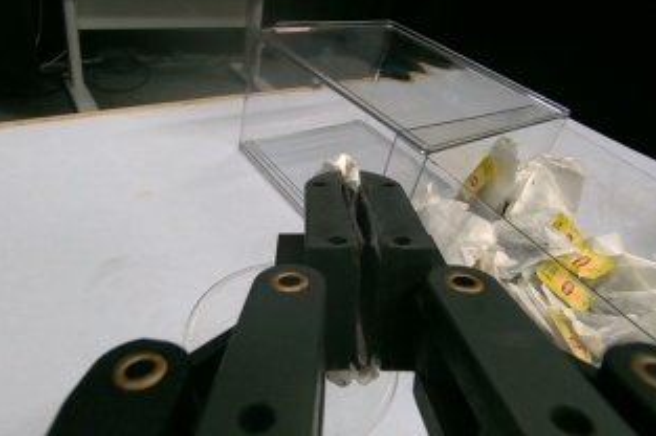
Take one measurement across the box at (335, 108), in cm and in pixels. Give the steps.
True span ≈ 21.2 cm
Opposite edges: (242, 126), (502, 77)
Apparent span = √((502 - 242)² + (126 - 77)²) = 265 px
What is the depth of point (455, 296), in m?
0.068
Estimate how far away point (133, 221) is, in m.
0.312
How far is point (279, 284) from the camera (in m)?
0.071
